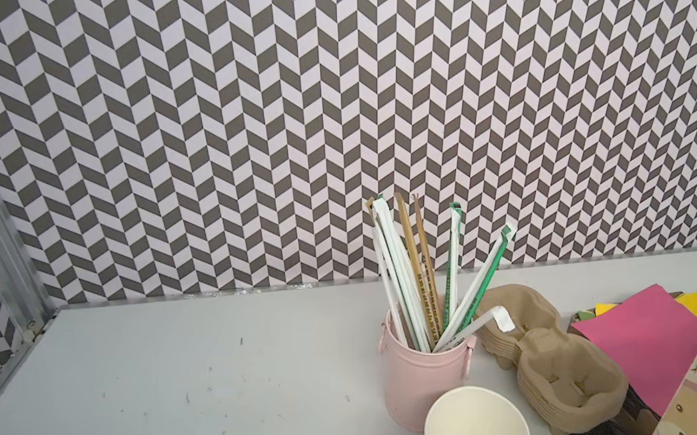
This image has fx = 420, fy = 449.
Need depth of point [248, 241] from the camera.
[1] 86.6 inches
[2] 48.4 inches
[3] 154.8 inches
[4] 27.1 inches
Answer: [4] 27.1 inches
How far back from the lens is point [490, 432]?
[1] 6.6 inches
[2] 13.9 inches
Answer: [2] 13.9 inches
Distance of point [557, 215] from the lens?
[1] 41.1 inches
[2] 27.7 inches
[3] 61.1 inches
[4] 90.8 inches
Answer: [2] 27.7 inches
